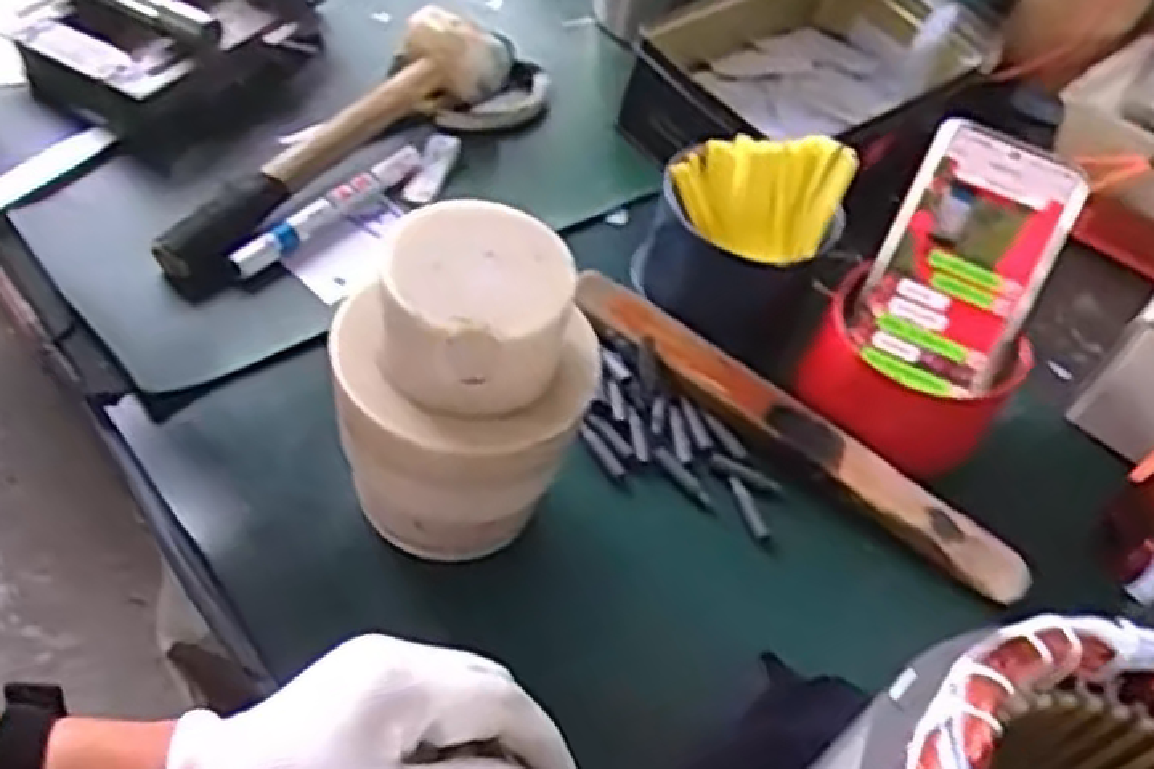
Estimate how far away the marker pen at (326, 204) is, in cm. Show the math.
Edges: (235, 270), (420, 153)
Actual size parallel to the image plane ≈ 12.8 cm
Size in the image = √((420 - 235)² + (270 - 153)²) = 219 px
Focal length ≈ 1120 px
Depth = focal length × actual size / size in the image = 1120 × 12.8 / 219 = 65.5 cm
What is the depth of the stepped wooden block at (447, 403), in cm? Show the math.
Edges: (463, 198), (463, 561)
Actual size parallel to the image plane ≈ 16.1 cm
Size in the image = 561 - 198 = 363 px
Depth = focal length × actual size / size in the image = 1120 × 16.1 / 363 = 49.7 cm
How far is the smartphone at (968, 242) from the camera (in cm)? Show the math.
Edges: (1020, 141), (899, 385)
Actual size parallel to the image plane ≈ 14.5 cm
Size in the image = √((1020 - 899)² + (385 - 141)²) = 272 px
Depth = focal length × actual size / size in the image = 1120 × 14.5 / 272 = 59.7 cm
